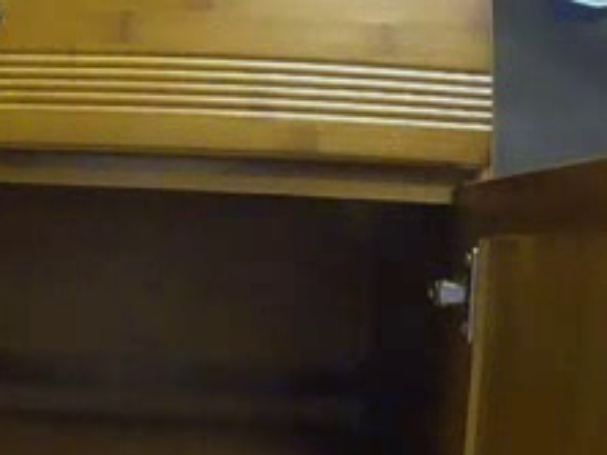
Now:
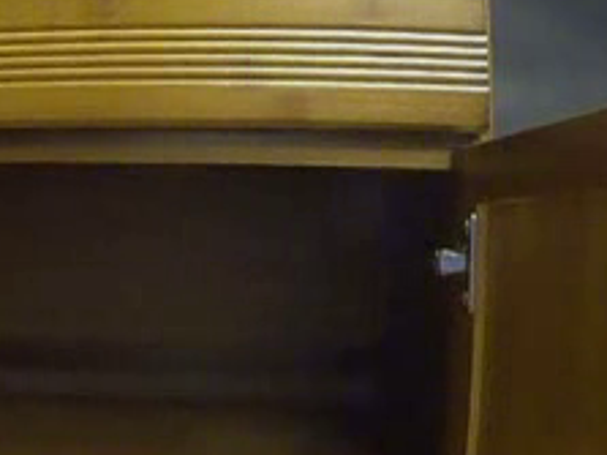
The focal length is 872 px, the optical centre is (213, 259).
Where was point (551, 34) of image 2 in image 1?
[537, 68]
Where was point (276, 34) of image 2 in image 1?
[289, 67]
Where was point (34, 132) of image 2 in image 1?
[48, 154]
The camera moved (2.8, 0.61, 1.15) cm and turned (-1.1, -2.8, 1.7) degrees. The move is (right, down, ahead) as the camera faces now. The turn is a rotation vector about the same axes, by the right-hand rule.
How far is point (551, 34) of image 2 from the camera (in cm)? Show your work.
Match in image 1: (537, 68)
Lens distortion: too large to triangulate
Depth by eye: about 106.4 cm
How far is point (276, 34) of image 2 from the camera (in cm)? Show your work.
Match in image 1: (289, 67)
Lens distortion: too large to triangulate
Depth by eye: about 45.7 cm
